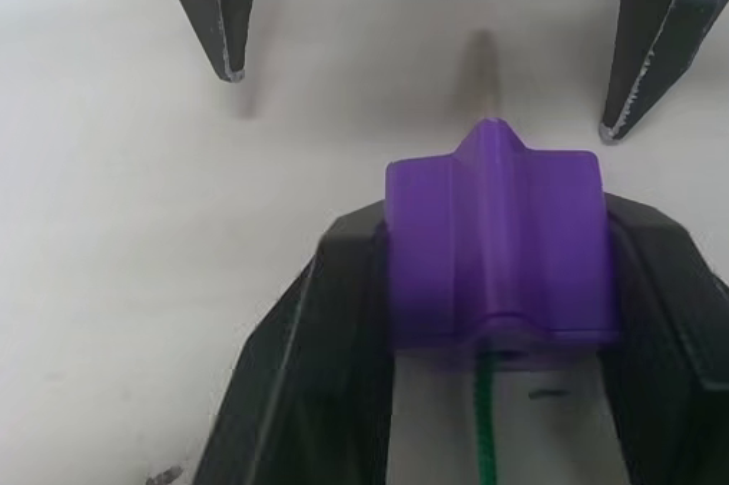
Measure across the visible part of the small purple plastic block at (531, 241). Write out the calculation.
Real size ≈ 3.0 cm
Endpoints: (389, 250), (608, 237)
Apparent size = √((608 − 389)² + (250 − 237)²) = 219 px
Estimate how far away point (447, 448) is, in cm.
8.6
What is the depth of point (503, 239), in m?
0.070
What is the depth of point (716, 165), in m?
0.110
